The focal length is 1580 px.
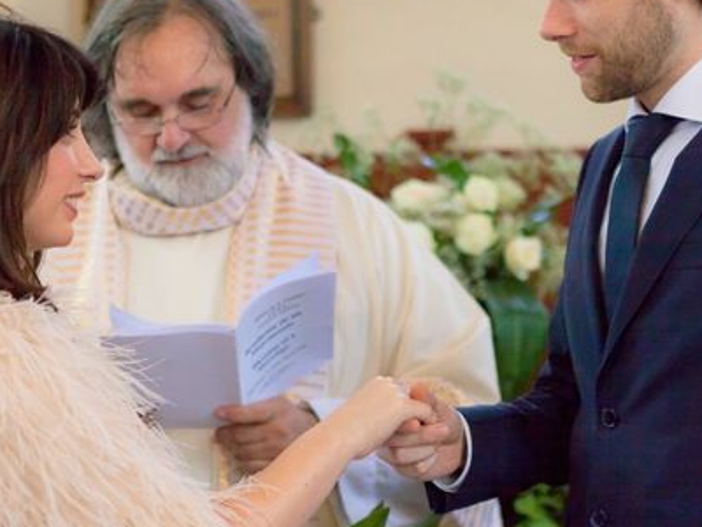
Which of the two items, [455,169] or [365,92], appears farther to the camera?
[365,92]

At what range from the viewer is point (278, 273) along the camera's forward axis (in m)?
3.03

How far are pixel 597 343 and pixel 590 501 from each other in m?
0.22

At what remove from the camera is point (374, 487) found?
2875 millimetres

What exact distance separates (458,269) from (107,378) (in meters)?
1.76

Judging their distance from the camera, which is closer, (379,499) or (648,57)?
(648,57)

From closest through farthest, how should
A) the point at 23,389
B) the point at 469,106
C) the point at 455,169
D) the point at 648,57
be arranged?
1. the point at 23,389
2. the point at 648,57
3. the point at 455,169
4. the point at 469,106

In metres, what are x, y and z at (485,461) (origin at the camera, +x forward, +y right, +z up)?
(2.49, 0.21, -0.31)

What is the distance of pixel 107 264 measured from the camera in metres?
3.02

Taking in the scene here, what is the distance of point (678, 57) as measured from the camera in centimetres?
223

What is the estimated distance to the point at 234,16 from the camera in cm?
306

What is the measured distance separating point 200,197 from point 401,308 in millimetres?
445

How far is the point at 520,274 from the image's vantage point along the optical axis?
3560 millimetres

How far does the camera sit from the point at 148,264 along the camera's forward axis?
307 cm

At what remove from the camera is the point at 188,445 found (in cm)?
284

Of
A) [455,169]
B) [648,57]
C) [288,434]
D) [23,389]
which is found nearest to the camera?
[23,389]

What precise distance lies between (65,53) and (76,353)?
0.37 meters

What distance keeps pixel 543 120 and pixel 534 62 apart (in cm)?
18

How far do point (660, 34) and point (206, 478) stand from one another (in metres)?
1.21

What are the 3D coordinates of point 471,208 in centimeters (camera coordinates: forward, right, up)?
(364, 28, 13)

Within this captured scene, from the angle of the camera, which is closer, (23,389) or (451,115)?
(23,389)

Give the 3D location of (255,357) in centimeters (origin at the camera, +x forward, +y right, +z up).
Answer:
(249, -15, -15)

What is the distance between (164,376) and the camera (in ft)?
8.18
